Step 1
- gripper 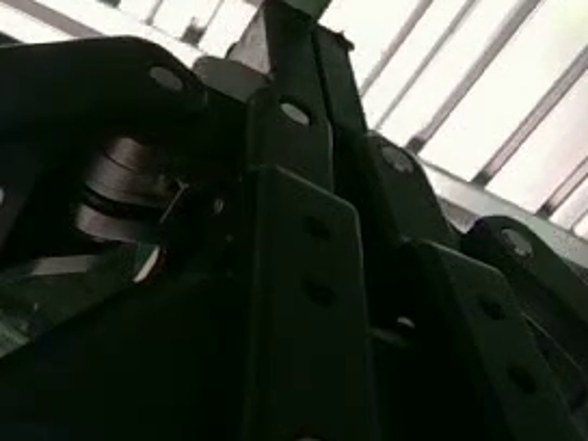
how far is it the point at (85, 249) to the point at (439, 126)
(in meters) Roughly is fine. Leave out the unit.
0.32
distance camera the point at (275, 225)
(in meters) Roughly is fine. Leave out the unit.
0.09
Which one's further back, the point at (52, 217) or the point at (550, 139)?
point at (550, 139)
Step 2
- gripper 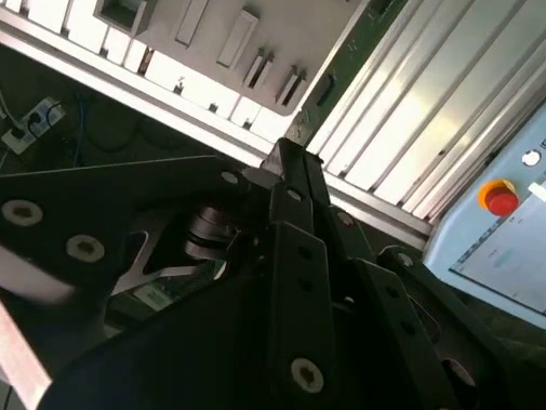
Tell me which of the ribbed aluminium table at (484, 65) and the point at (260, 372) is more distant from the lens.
ribbed aluminium table at (484, 65)
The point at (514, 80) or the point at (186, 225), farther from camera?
point at (514, 80)
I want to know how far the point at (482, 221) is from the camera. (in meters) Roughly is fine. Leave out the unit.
0.47
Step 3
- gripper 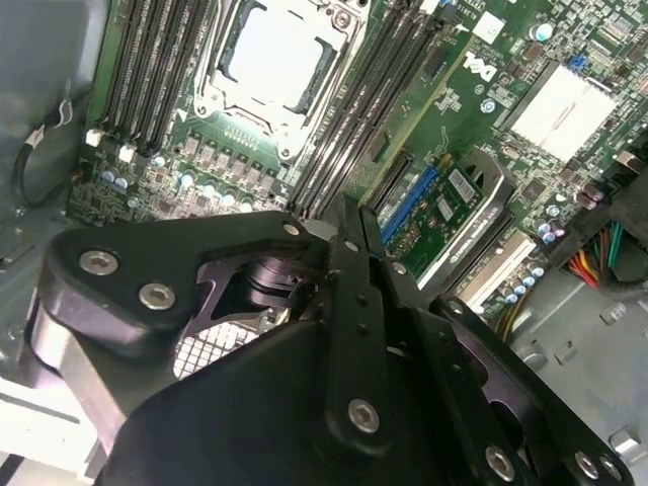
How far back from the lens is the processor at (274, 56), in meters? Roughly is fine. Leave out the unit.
0.22
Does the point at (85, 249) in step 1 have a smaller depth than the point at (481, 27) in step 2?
yes
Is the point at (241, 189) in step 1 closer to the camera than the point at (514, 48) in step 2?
yes
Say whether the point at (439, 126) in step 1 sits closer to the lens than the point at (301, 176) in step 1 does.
no
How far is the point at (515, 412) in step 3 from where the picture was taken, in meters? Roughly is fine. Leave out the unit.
0.10
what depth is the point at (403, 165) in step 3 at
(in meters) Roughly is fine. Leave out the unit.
0.25
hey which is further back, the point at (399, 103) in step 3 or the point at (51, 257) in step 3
point at (399, 103) in step 3
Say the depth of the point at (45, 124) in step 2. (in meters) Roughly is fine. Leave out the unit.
1.34
